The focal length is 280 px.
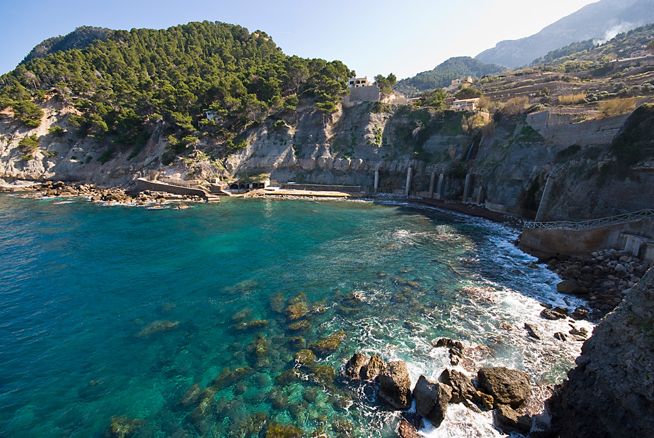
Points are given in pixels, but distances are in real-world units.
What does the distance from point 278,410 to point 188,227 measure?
2700 cm

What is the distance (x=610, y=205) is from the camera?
21.5 metres

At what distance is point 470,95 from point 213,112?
5935 cm

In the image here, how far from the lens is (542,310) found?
607 inches

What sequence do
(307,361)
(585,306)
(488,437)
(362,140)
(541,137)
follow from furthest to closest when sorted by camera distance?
(362,140)
(541,137)
(585,306)
(307,361)
(488,437)

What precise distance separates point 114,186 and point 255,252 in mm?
47776

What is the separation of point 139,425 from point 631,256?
28374mm

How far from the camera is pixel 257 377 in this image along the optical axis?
11.3 m

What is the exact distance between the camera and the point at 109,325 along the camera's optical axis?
1469 cm

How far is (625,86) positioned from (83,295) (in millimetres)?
76098

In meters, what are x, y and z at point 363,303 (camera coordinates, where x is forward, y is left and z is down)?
(16.39, -2.20, 5.02)

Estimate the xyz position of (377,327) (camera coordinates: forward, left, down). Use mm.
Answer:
(14227, -2619, 5576)

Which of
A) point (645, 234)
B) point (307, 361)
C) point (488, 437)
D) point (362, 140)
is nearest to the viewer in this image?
point (488, 437)

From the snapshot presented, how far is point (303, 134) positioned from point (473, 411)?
188ft

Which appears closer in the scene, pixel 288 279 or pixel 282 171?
pixel 288 279

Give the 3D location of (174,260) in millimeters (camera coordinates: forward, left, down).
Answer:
(22734, 12610, 3456)

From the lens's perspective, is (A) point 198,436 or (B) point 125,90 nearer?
(A) point 198,436

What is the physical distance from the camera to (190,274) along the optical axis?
20.3 m

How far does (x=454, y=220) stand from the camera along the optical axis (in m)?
34.0

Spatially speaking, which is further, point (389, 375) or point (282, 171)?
point (282, 171)

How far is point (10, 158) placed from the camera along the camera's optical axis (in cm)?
5588

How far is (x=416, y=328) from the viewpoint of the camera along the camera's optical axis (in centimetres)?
1405

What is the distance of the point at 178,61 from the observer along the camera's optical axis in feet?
260
